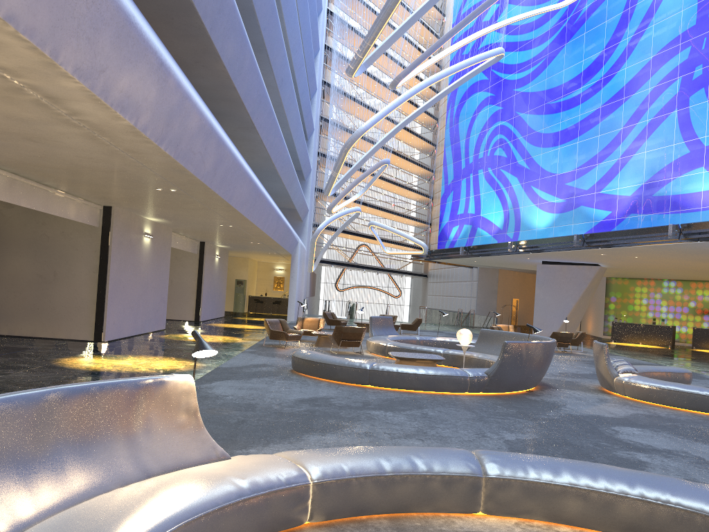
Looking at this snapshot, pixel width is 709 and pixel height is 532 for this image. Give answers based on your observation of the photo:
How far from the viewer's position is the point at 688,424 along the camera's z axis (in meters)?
9.28

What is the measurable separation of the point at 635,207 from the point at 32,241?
71.2 ft

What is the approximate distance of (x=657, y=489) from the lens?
171 inches

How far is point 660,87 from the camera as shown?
78.8 feet

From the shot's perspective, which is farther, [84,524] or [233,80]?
[233,80]

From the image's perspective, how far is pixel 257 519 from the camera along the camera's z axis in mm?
3855

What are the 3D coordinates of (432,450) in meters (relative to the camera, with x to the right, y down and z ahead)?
(0.63, 1.31, 4.93)

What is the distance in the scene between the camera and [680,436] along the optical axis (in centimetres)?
833

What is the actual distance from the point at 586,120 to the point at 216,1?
22.1 m

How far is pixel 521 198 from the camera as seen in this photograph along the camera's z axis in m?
32.6

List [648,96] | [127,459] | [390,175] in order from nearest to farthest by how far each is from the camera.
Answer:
[127,459] < [648,96] < [390,175]

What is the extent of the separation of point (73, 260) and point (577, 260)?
24506 millimetres

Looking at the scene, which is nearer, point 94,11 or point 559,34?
point 94,11

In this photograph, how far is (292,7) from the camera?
2187cm

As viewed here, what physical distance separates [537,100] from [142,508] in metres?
32.3

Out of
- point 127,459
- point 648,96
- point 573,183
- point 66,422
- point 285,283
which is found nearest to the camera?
point 66,422

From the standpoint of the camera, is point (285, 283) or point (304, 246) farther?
point (285, 283)

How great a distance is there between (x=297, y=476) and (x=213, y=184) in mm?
8551

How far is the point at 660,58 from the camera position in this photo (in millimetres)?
24123

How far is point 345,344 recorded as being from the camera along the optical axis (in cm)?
1653

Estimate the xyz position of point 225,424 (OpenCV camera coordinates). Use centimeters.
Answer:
(-152, 162, 724)

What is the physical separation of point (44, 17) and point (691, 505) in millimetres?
5985

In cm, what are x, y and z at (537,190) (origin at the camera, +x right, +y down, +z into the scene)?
(932, -489, 3124)
